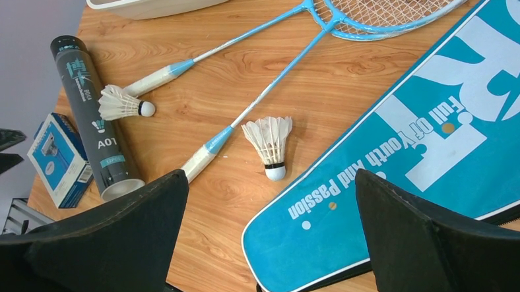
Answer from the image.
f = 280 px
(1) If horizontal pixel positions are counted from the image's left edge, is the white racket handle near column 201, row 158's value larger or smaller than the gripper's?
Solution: Smaller
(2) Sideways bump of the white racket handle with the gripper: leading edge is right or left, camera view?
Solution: Left
